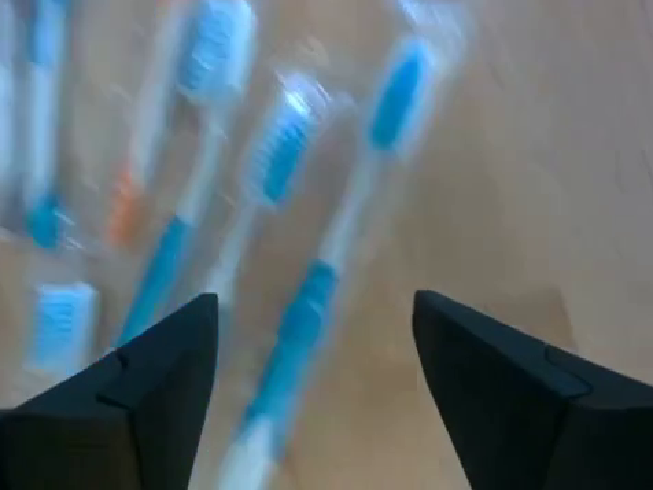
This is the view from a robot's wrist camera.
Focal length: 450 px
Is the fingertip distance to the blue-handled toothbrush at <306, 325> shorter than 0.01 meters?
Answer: No
